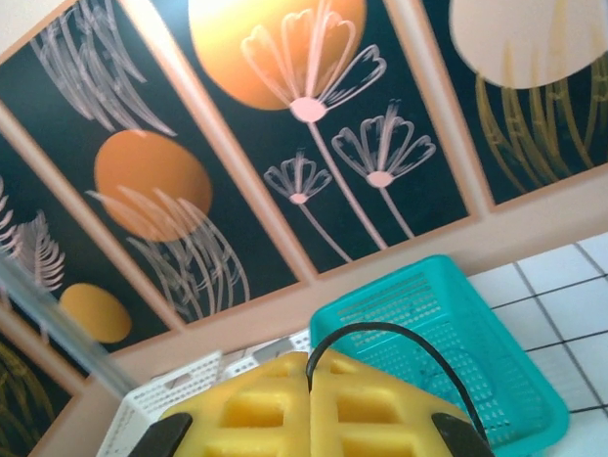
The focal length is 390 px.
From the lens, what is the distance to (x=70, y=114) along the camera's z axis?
2.232 feet

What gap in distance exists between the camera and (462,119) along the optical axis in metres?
0.611

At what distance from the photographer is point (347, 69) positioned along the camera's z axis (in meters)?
0.595

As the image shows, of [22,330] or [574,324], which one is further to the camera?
[22,330]

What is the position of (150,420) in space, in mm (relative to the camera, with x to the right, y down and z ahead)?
(-337, 420, 835)

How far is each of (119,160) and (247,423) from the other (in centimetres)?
73.9

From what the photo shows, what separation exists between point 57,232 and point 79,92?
1.037 ft

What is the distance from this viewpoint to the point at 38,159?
2.393ft

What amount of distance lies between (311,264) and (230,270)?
0.563ft

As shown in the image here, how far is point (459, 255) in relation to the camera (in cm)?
72.5

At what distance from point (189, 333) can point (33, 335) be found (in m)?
0.347

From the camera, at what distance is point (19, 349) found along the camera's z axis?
827mm

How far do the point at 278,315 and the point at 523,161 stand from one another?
55.7cm

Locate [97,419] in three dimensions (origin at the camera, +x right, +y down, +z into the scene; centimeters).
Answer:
(-49.9, 46.0, 91.8)

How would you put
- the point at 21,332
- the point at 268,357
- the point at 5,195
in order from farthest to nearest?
the point at 21,332, the point at 5,195, the point at 268,357

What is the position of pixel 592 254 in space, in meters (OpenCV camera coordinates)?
(0.469, 0.043, 0.623)

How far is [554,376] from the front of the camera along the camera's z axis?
496 millimetres

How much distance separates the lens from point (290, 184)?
2.286 feet

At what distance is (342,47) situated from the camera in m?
0.581

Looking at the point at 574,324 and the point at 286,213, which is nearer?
the point at 574,324

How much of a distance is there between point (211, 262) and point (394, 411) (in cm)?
76.0

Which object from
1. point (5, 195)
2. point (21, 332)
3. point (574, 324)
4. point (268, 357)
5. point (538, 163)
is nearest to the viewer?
point (574, 324)

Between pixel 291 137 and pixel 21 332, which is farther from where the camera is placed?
pixel 21 332
